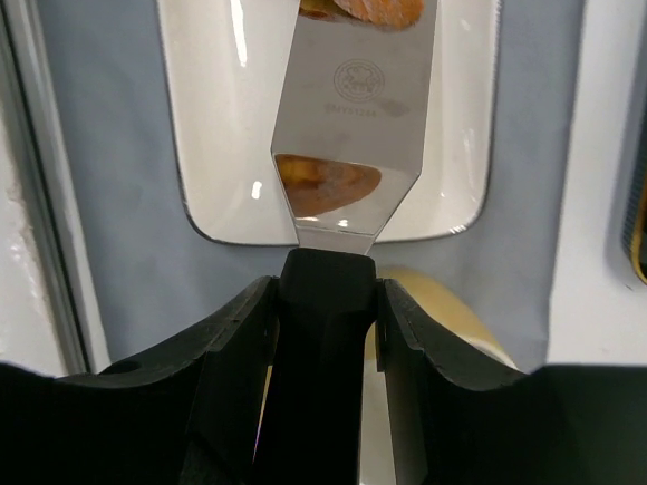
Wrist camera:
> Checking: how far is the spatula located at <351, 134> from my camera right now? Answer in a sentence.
The depth is 163 millimeters.
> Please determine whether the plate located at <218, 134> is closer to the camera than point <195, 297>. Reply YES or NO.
YES
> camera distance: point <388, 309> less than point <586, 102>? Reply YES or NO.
YES
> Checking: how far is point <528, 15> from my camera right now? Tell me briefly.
Around 207 millimeters.
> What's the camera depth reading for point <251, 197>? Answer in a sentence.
That's 227 millimeters.
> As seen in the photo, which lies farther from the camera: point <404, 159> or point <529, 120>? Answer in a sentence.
Point <529, 120> is more distant.
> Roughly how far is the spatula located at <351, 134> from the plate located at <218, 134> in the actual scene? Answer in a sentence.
That's roughly 84 millimeters.
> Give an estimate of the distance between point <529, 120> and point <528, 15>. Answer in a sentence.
I get 52 millimeters.
